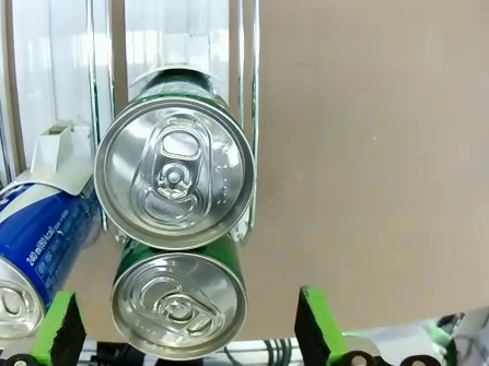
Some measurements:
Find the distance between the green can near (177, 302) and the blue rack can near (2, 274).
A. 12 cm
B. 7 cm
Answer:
B
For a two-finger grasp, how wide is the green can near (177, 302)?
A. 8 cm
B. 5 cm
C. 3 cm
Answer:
B
